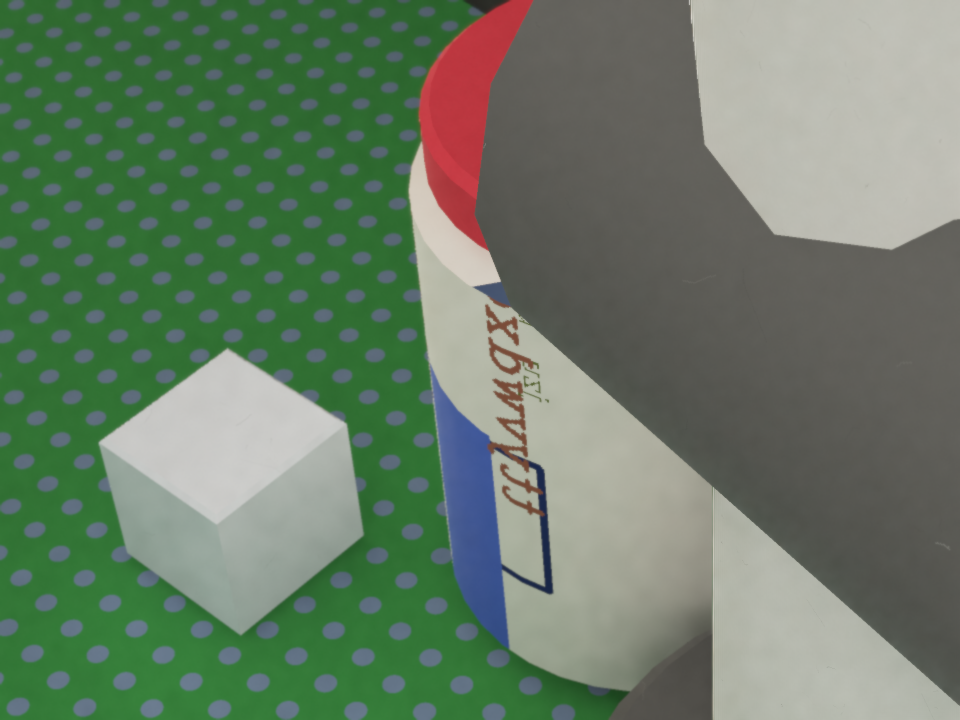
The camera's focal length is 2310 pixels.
> From where this photo was taken, how far away is the block @ (234,489)? In millimeters, please. Format: JSON
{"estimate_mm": 483}
> Is point (344,537) farther from the camera than point (803,597), or is it the other way around? Format: JSON
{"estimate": "point (344,537)"}
> Tell me how far into the scene point (444,351) sits, measured from the camera. In millimeters, please. Format: JSON
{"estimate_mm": 443}
> Does point (642,591) appear deeper in the image than point (792,421)? Format: JSON
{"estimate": true}
> Please tell me the depth of point (671,392) as seen from the camera. In millimeters, please. Format: JSON
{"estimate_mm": 307}
